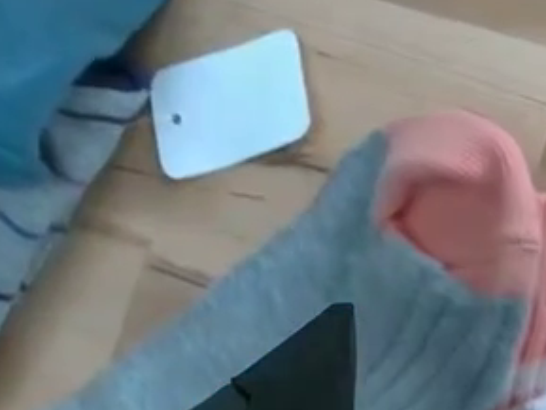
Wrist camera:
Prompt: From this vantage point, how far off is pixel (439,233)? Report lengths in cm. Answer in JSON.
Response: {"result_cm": 12.2}

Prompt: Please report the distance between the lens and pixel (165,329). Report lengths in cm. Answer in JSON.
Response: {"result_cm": 18.5}

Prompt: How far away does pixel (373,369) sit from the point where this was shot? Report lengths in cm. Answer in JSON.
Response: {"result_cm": 13.1}

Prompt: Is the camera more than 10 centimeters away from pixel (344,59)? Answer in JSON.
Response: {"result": true}

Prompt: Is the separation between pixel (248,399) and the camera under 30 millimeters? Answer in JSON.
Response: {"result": false}

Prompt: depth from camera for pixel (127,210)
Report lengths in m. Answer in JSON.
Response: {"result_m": 0.199}

